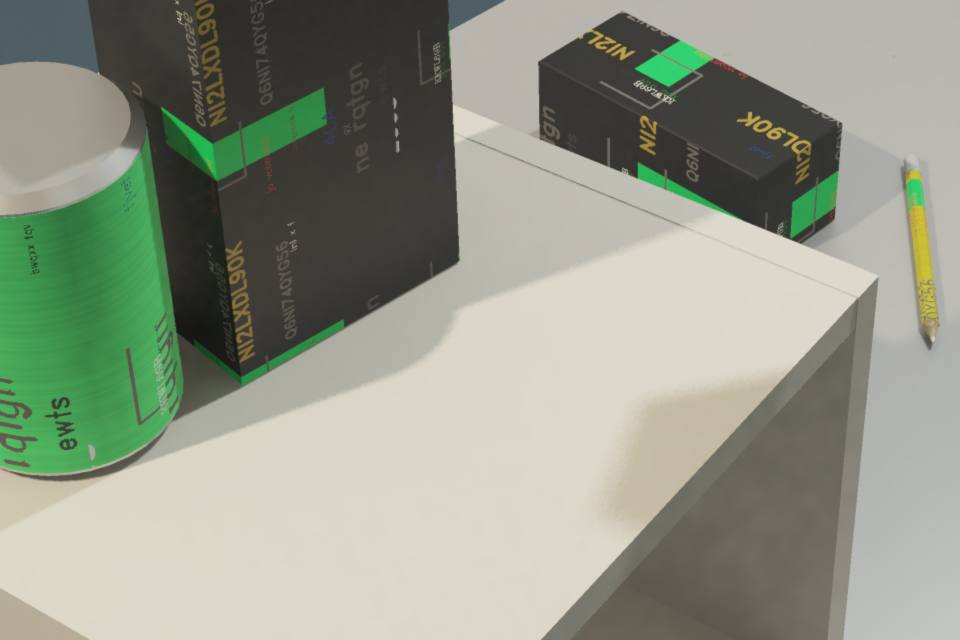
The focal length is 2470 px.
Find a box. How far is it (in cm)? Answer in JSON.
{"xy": [691, 126], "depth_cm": 114.6}
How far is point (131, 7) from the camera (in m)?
0.732
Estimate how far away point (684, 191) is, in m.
1.158
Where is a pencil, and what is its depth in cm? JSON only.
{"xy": [921, 246], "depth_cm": 115.5}
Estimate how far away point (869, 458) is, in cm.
105.8
